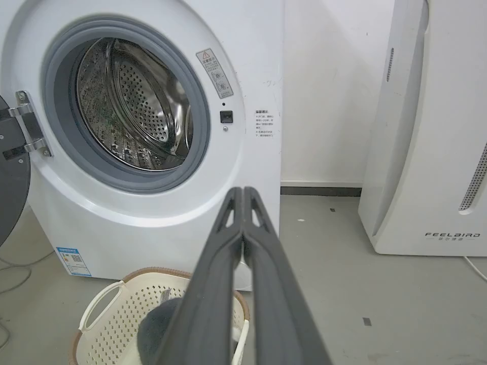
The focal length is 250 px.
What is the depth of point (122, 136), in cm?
84.1
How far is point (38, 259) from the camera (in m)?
0.841
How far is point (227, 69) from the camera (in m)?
0.407
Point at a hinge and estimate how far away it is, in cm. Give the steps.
Pixel: (22, 112)
Endpoints: (15, 94), (36, 149)
Apparent size = sqrt((36 - 15)^2 + (149 - 94)^2) = 59 px
True size ≈ 11.4 cm
Depth = focal length * true size / apparent size = 250 * 11.4 / 59 = 48.3 cm
